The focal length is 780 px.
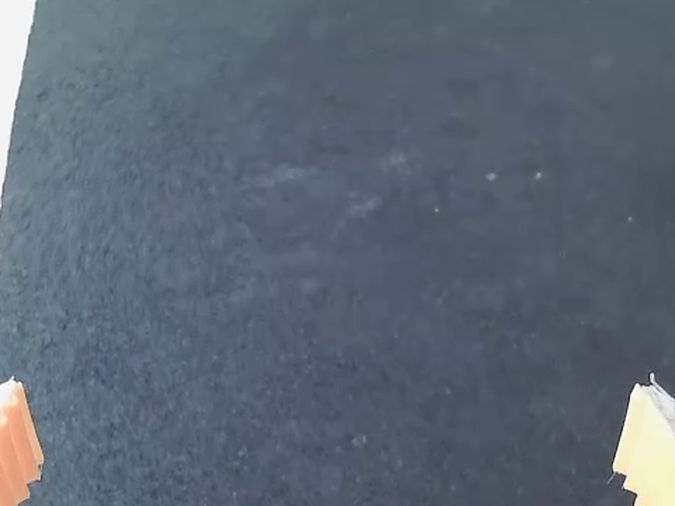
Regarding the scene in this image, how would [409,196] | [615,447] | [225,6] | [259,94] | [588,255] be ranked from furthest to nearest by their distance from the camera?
[225,6] → [259,94] → [409,196] → [588,255] → [615,447]

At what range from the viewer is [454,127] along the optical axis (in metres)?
0.428

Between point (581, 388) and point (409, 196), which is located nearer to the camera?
point (581, 388)

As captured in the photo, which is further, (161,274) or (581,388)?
(161,274)

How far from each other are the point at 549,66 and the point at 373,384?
0.728 ft

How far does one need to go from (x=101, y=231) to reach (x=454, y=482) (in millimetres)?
235

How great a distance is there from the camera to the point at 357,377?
0.367 meters

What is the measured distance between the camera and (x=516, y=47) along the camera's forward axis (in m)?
0.452

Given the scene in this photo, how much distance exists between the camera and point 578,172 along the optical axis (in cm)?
40.7

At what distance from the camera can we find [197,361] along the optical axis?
1.242 ft

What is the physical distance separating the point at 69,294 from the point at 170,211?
2.88 inches

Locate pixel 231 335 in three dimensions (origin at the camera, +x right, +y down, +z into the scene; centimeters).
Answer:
(-5.3, 4.1, 38.4)

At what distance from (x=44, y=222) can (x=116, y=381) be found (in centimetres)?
11.5

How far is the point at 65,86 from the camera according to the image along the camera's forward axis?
47.9cm

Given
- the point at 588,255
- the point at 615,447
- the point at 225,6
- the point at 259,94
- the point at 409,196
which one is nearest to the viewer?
the point at 615,447

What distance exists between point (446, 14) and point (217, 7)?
153 mm

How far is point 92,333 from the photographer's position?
0.392 meters

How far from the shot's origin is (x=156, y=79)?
0.470 metres

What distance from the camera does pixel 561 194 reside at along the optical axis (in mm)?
402

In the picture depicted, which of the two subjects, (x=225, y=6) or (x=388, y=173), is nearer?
(x=388, y=173)

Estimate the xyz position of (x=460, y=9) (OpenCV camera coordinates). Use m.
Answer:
(0.079, -0.157, 0.472)

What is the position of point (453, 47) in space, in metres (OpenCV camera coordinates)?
(0.071, -0.126, 0.457)

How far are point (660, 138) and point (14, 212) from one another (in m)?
0.386
